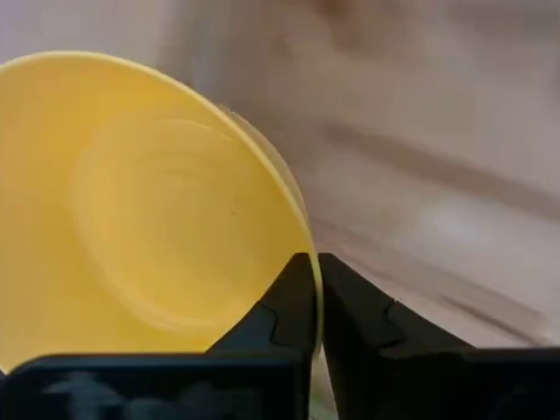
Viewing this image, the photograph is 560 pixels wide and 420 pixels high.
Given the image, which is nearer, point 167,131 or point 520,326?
point 167,131

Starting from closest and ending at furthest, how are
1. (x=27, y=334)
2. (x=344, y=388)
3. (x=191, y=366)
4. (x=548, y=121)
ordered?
1. (x=191, y=366)
2. (x=344, y=388)
3. (x=27, y=334)
4. (x=548, y=121)

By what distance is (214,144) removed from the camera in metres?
0.125

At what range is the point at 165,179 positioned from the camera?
0.136 metres

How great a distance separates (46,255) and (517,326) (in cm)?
27.0

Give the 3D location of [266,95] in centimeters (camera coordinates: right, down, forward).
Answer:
(-1.1, -9.4, 31.4)

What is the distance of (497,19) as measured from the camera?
9.18 inches

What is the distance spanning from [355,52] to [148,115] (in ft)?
0.660

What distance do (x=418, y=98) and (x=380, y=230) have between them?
3.85 inches

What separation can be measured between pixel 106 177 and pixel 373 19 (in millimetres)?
222

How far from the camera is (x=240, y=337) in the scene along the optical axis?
61mm

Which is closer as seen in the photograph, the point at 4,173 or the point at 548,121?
the point at 4,173

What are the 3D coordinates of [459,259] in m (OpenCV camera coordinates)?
(0.123, 0.034, 0.260)

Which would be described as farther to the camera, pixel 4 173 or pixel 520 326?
pixel 520 326

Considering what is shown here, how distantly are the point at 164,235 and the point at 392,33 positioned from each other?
0.218m

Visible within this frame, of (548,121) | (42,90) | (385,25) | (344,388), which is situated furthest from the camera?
(385,25)

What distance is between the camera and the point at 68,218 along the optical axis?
14.3cm

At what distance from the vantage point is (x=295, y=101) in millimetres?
304

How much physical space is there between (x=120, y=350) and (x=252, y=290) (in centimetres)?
5.3

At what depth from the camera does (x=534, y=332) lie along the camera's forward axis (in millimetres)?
241

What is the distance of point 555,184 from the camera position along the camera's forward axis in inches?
8.92

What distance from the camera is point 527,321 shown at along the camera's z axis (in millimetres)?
242

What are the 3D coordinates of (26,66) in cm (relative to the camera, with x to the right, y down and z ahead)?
(-6.6, -3.7, 9.9)
